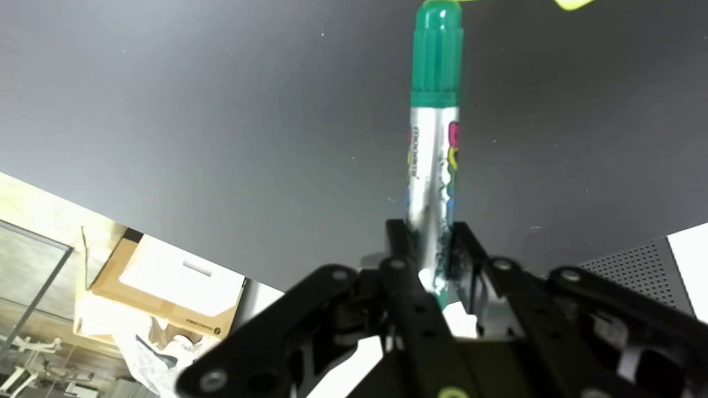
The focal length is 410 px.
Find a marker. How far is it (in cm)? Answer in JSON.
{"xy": [438, 18], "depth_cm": 13.9}
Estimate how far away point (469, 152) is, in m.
0.322
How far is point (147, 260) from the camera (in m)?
1.492
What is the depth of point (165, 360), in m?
2.229
